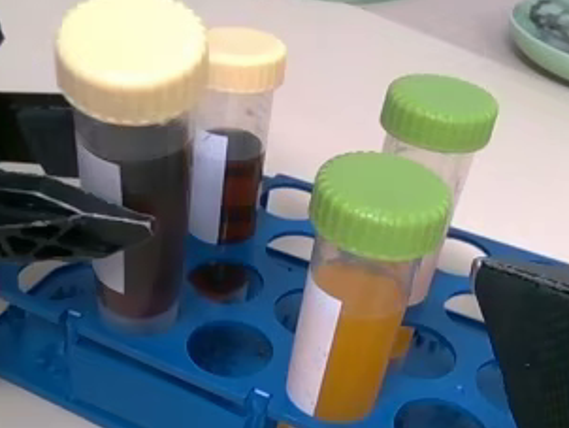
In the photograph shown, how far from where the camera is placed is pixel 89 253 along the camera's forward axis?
199mm

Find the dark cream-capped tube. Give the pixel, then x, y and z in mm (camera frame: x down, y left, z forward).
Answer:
[127, 170], at (-11, 40, 193)

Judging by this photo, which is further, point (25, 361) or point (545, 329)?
point (25, 361)

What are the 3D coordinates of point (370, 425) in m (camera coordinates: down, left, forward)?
(0.062, -0.025, 0.220)

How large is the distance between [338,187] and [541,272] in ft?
0.32

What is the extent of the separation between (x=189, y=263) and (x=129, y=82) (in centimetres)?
11.1

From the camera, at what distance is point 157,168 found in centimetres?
19.7

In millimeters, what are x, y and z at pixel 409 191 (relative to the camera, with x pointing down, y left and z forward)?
(-5, -30, 189)

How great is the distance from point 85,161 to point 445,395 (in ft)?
0.43

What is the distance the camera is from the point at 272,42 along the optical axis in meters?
0.26

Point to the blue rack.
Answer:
(221,368)

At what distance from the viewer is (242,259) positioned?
280 millimetres

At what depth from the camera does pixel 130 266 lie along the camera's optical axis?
8.58 inches

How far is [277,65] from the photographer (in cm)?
25.5

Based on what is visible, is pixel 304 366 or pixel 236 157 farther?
pixel 236 157

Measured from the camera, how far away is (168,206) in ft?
0.69

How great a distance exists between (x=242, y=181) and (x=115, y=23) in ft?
0.32

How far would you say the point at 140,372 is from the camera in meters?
0.23

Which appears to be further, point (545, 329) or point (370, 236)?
point (370, 236)
